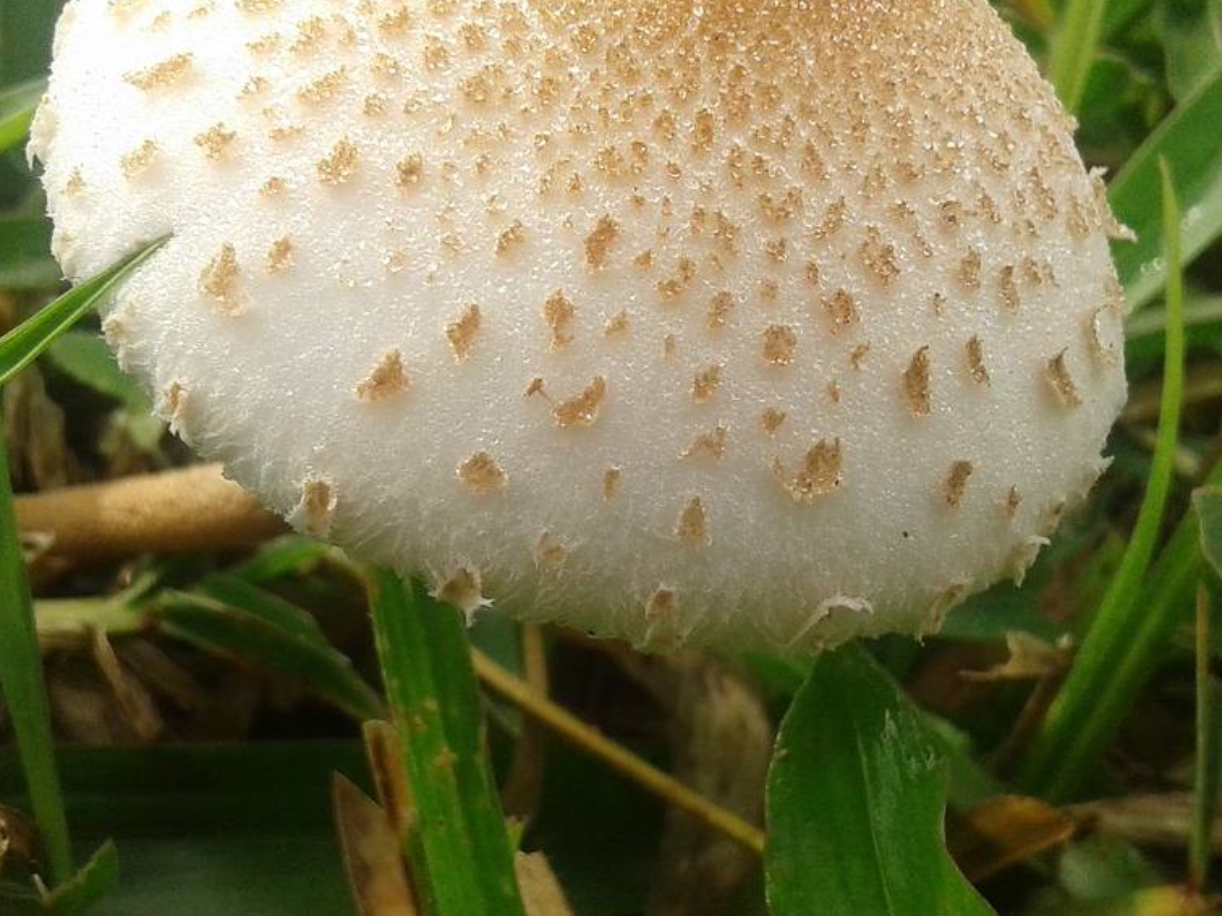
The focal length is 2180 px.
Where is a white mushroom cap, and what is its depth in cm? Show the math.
Position in the image: (594, 217)
Opposite edges: (72, 10), (1107, 424)
Apparent size = √((1107 - 72)² + (424 - 10)²) = 1115 px
Real size ≈ 6.9 cm
Depth = focal length × real size / apparent size = 2180 × 6.9 / 1115 = 13.5 cm
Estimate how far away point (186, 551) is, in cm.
17.8
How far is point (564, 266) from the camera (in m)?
0.130
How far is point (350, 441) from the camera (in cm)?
12.9
